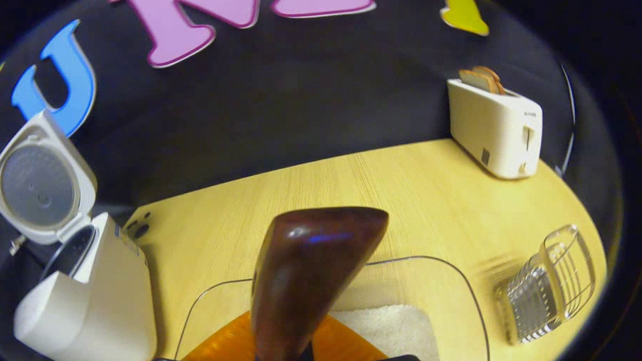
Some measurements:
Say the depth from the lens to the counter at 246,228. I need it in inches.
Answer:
~14.6 in
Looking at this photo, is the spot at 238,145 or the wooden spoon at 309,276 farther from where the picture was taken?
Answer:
The spot at 238,145
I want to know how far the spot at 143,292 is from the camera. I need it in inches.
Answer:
~7.7 in
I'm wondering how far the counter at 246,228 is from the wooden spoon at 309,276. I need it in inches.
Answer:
~13.7 in
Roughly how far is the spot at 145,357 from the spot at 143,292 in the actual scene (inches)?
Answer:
~4.2 in
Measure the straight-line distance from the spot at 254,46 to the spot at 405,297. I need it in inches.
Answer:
~17.0 in
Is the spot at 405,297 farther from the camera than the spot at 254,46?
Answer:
No
